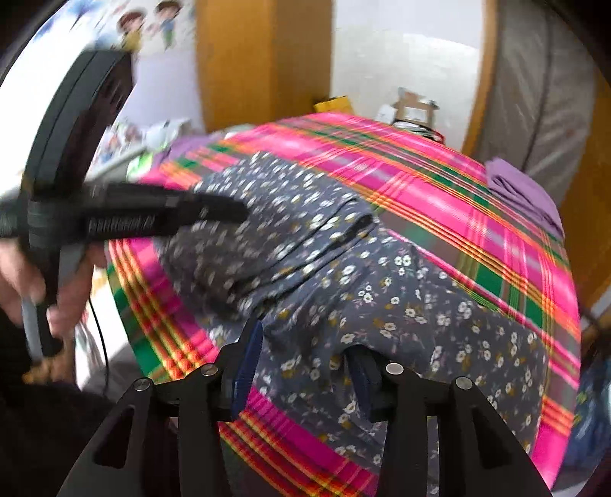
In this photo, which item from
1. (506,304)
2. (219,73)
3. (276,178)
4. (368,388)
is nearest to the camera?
(368,388)

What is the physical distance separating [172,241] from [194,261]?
0.171 feet

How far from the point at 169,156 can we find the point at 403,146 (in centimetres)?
68.1

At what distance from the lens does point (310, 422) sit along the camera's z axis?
12.0cm

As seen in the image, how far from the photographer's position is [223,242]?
208mm

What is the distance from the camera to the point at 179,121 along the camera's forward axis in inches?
51.84

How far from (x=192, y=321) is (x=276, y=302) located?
7.3 cm

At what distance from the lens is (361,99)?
1.262 m

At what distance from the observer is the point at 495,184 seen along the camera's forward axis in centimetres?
34.6

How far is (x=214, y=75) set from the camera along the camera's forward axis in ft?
3.309

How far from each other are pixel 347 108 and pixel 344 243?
4.913 feet

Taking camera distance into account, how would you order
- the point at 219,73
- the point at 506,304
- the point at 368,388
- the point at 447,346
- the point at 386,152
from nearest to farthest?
the point at 368,388 → the point at 447,346 → the point at 506,304 → the point at 386,152 → the point at 219,73

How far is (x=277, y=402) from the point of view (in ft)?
0.423

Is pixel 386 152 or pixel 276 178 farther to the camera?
pixel 386 152

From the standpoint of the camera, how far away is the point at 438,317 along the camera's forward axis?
0.153 metres

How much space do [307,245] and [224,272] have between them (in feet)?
0.246

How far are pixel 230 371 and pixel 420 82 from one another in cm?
154.7

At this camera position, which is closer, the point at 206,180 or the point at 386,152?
the point at 206,180

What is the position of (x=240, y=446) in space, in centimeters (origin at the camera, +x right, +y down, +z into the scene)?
(-4.1, 11.5, 11.1)

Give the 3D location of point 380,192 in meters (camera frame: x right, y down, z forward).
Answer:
(0.105, -0.097, 0.306)

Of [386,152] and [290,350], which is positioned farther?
[386,152]

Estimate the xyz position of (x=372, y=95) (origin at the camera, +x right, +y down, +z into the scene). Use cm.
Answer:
(43.0, -107.8, 119.1)

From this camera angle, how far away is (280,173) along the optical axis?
28.3 centimetres
